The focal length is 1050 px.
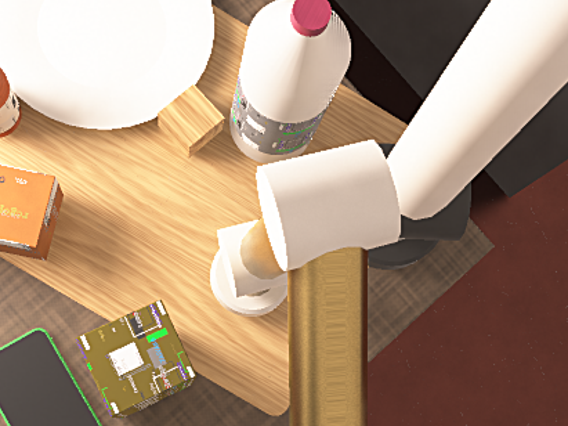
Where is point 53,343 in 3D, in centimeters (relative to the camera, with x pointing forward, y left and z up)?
(103.3, 21.9, -12.5)

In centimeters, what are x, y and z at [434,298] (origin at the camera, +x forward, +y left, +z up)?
(108.9, -15.7, -8.9)

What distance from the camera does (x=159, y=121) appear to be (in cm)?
107.0

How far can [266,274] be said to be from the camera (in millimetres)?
850

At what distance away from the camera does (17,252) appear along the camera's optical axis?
1032mm

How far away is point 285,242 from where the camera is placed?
56.7 centimetres

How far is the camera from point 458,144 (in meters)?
0.761

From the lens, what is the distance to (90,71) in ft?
3.582

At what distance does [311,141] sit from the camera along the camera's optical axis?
1.107m

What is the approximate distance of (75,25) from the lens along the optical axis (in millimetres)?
1099

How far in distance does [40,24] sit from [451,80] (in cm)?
53.2

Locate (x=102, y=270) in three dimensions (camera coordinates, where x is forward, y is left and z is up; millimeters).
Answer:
(1058, 177, -56)

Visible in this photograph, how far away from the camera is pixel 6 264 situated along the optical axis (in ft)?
3.444
